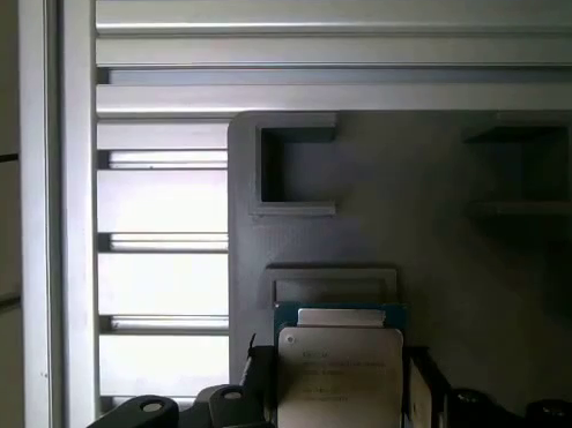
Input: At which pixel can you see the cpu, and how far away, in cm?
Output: (341, 385), 15.2 cm
